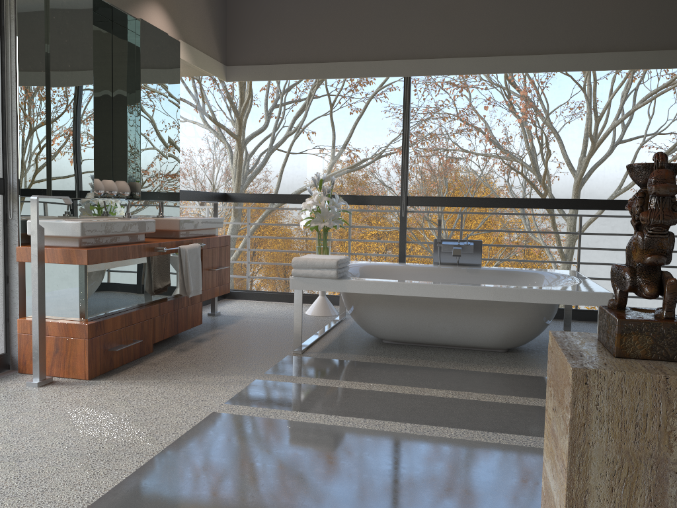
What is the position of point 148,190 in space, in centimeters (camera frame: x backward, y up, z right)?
(-448, 44, -145)

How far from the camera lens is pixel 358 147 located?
7522mm

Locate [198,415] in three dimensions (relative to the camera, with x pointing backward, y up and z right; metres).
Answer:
(-2.67, -0.76, -0.64)

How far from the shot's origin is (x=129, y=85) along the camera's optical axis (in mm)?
4345

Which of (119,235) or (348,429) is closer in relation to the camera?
(348,429)

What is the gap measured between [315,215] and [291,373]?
1983 millimetres

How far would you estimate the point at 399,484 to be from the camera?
2049 millimetres

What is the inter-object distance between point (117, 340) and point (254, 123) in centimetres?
540

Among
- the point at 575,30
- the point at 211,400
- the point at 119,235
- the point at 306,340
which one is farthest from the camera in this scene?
the point at 575,30

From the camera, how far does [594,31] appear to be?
5031mm

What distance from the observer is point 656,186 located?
1030 mm

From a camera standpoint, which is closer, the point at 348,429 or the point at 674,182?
the point at 674,182

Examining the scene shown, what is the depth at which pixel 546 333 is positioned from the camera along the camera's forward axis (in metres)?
4.67

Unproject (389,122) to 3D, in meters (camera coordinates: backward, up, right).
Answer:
(-7.50, 1.61, 0.65)

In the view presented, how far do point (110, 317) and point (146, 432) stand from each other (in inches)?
43.0

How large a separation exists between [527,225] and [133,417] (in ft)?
61.3

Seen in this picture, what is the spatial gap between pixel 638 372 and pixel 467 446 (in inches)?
60.6

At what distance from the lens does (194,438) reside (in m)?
2.41

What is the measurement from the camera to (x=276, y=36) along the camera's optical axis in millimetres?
5684

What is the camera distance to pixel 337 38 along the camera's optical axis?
5.55m

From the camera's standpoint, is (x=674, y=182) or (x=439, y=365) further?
(x=439, y=365)

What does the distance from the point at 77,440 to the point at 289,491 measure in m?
0.97

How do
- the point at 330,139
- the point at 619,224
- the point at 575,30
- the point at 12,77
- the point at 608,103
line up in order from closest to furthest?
1. the point at 12,77
2. the point at 575,30
3. the point at 619,224
4. the point at 330,139
5. the point at 608,103
